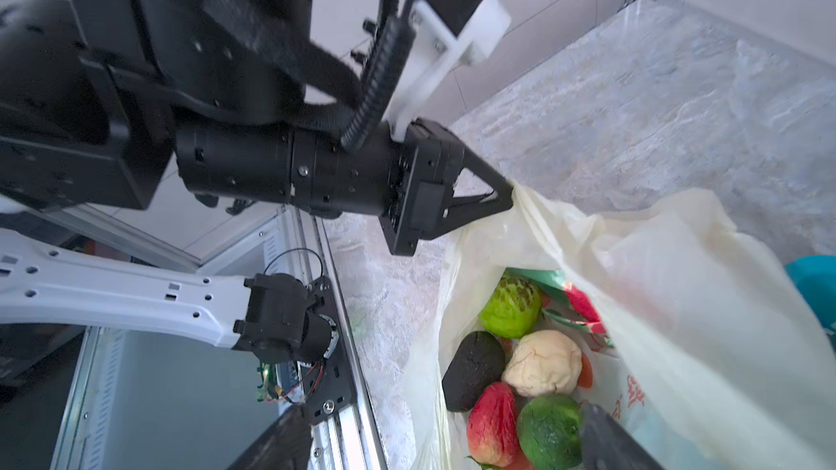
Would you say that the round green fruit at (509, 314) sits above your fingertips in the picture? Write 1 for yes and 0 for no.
1
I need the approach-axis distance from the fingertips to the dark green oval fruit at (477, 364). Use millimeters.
190 millimeters
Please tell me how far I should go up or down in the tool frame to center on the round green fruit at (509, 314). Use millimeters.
146 millimeters down
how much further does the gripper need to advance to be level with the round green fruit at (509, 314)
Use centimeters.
21.2 centimeters
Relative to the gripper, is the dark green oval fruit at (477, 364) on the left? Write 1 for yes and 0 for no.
0
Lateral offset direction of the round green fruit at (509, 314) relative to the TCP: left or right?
right
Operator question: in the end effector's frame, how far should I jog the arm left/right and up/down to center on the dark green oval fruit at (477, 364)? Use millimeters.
29 millimeters to the right, 192 millimeters down
